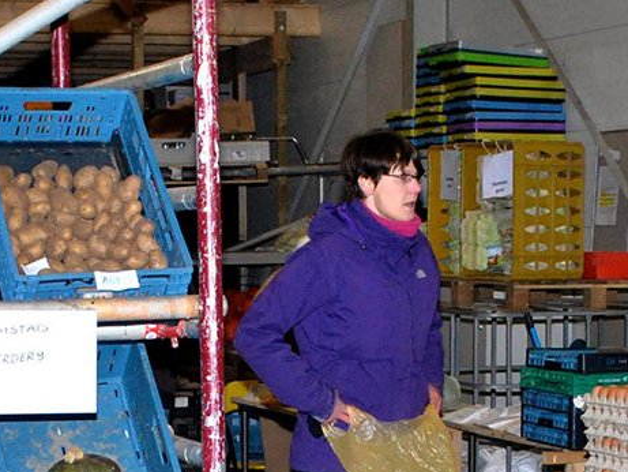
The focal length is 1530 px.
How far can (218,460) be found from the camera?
10.7 feet

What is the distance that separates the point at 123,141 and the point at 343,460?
39.8 inches

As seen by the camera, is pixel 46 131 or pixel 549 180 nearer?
pixel 46 131

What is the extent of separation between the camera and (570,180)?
792 cm

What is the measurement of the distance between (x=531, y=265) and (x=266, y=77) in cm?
427

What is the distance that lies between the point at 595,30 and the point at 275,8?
8.23ft

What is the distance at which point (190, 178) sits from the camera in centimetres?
929

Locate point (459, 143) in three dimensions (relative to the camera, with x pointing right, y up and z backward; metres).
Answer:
(0.74, 0.47, -8.07)

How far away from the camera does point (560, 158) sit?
7.95 metres

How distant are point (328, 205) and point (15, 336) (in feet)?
4.64

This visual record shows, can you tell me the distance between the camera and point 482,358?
7.51m

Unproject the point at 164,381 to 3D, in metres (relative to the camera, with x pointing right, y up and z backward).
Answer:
(-0.81, -0.78, -8.22)

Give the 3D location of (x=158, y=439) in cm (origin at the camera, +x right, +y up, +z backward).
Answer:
(-37, -49, -365)

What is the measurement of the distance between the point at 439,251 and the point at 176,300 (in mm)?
5121

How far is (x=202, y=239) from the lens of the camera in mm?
3185

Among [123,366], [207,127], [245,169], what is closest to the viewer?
[207,127]

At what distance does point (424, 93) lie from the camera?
27.6 feet

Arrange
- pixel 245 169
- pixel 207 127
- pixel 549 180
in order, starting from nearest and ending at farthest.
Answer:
1. pixel 207 127
2. pixel 549 180
3. pixel 245 169

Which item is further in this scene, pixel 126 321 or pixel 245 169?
pixel 245 169

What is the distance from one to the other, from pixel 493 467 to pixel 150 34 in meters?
3.93

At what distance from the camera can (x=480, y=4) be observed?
9111 millimetres

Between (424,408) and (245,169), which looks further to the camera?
(245,169)

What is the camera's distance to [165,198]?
3678 millimetres
